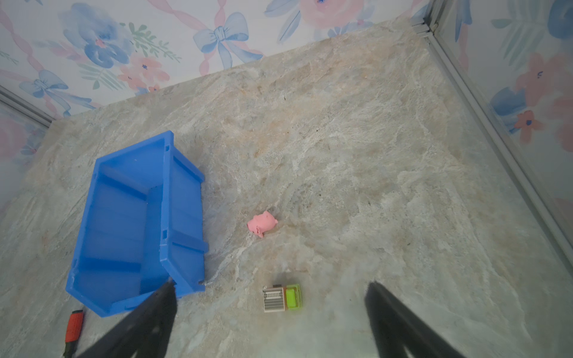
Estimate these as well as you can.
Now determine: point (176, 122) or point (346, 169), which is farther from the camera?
Point (176, 122).
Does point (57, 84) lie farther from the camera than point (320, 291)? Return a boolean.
True
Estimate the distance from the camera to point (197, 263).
327 mm.
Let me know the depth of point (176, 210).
311 mm.
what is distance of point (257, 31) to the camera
500 mm.
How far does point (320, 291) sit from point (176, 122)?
488 mm.
